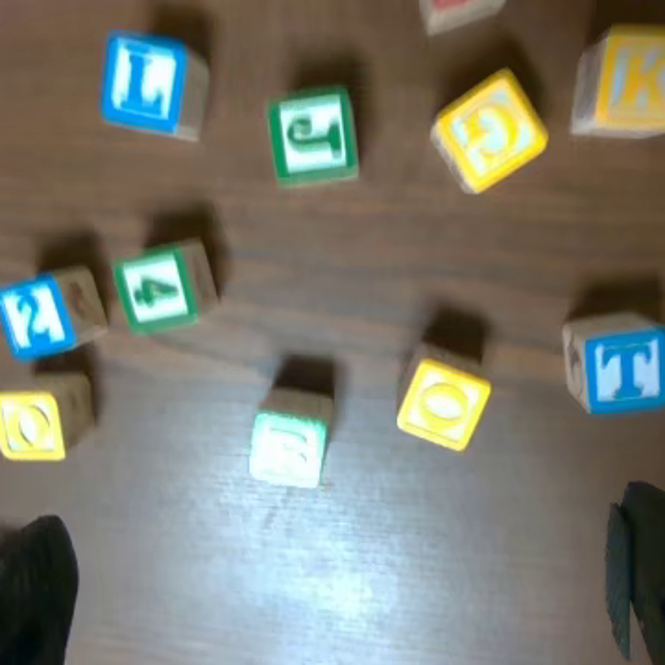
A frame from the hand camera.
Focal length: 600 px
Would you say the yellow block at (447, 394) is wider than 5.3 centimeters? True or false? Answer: false
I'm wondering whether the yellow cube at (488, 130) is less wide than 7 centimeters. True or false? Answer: true
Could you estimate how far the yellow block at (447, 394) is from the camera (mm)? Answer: 234 millimeters
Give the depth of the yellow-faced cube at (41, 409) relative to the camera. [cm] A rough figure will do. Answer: 26 centimeters
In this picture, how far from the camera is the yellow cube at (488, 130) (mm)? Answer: 211 millimeters
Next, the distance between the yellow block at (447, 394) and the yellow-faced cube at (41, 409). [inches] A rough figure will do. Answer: 7 inches
